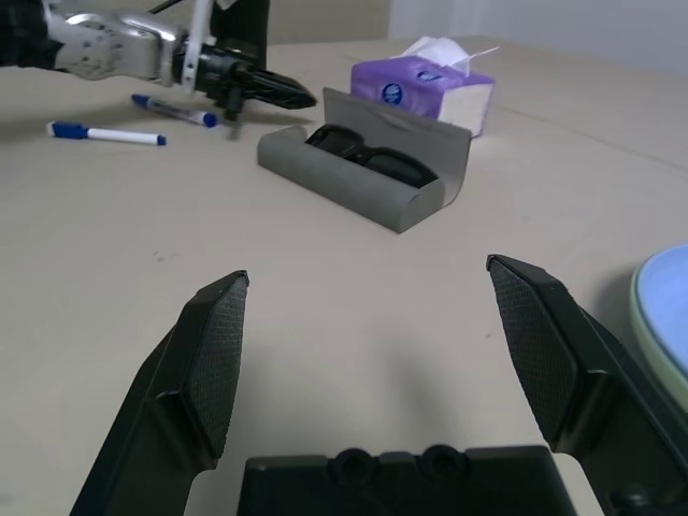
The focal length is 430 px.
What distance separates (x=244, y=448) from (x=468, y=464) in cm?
11.7

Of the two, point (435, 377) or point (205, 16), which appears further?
point (205, 16)

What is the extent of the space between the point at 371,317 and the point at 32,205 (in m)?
0.25

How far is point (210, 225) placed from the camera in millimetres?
285

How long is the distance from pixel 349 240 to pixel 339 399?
0.12 meters

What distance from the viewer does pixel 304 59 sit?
73.5cm

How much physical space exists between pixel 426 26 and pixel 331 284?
50.26 inches

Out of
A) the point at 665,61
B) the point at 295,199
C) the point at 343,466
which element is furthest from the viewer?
the point at 665,61

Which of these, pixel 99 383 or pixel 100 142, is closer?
pixel 99 383

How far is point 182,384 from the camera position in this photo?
0.268ft

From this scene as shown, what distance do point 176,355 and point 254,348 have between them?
108mm

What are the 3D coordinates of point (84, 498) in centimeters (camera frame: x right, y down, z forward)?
(-3.8, 3.6, 6.3)

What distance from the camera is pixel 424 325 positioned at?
0.22m

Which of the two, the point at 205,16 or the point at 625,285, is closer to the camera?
the point at 625,285

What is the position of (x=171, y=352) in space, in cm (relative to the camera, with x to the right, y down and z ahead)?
(-3.6, 2.0, 9.0)

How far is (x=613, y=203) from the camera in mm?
357

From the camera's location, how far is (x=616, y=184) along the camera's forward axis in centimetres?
39.0

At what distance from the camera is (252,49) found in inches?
16.86

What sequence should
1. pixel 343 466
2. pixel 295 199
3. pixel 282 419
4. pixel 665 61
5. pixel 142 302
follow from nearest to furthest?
1. pixel 343 466
2. pixel 282 419
3. pixel 142 302
4. pixel 295 199
5. pixel 665 61

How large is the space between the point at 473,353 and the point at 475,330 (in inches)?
0.66

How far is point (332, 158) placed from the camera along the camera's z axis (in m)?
0.32

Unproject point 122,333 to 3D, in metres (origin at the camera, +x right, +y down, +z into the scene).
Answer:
(-0.100, 0.035, 0.196)

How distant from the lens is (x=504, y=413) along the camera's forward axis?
7.02 inches
